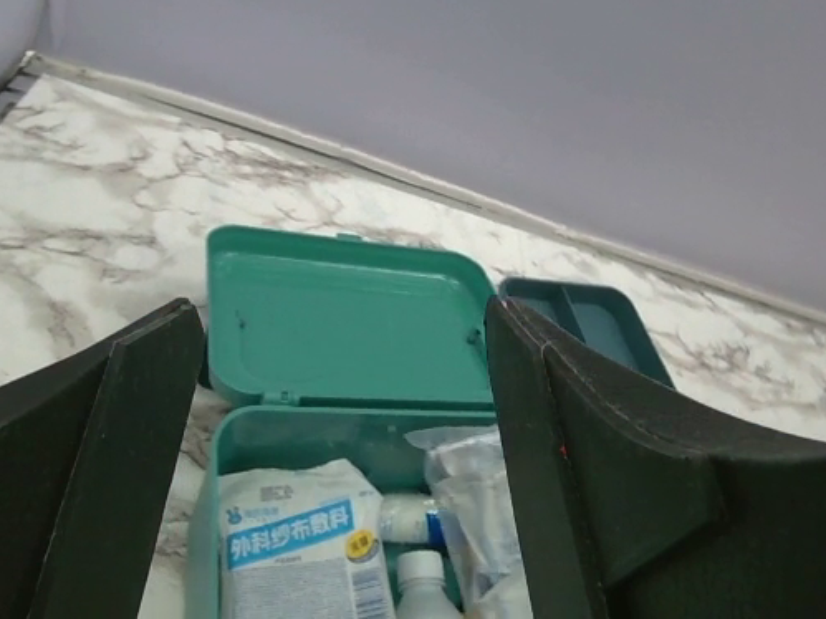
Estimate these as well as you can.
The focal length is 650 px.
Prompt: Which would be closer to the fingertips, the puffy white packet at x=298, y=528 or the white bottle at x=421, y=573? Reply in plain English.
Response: From the fingertips, the nearer of the puffy white packet at x=298, y=528 and the white bottle at x=421, y=573 is the puffy white packet.

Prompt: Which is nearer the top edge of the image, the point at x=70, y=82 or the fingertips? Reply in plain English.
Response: The point at x=70, y=82 is closer to the top edge than the fingertips.

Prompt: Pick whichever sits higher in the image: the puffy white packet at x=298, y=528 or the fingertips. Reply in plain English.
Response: In the image, the fingertips appear higher than the puffy white packet at x=298, y=528.

